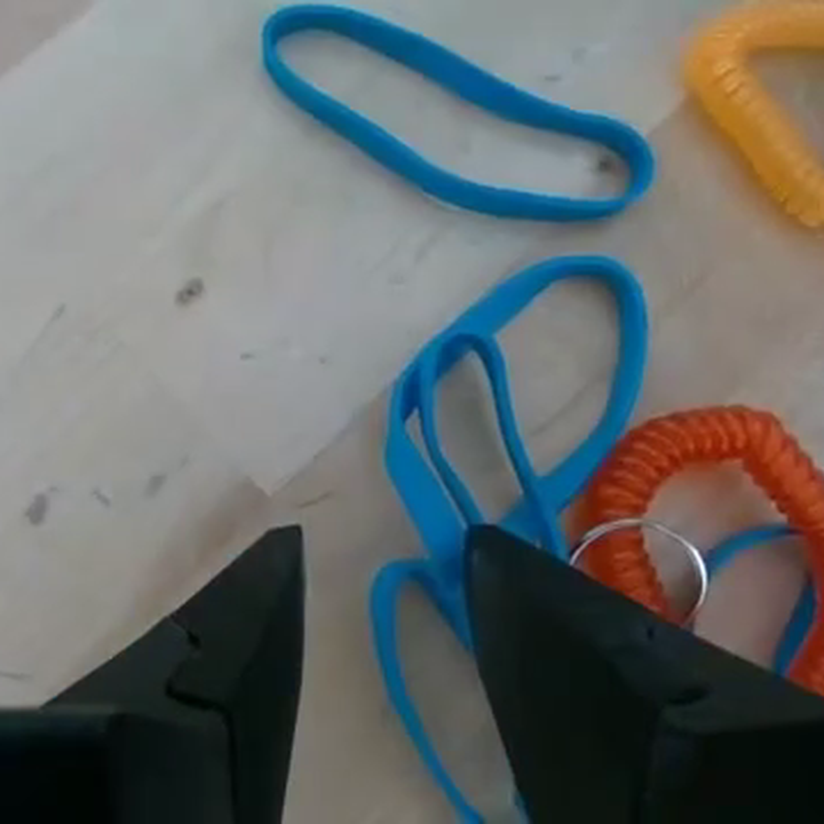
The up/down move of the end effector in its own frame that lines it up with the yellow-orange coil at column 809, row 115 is 6.2 cm up.
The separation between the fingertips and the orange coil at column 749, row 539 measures 7.1 cm.
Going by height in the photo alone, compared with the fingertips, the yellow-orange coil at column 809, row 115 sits higher.
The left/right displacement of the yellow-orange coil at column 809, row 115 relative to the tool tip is 8.9 cm right.
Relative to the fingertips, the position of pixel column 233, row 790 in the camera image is lower.
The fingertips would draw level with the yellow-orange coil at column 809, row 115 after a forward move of 6.4 cm.
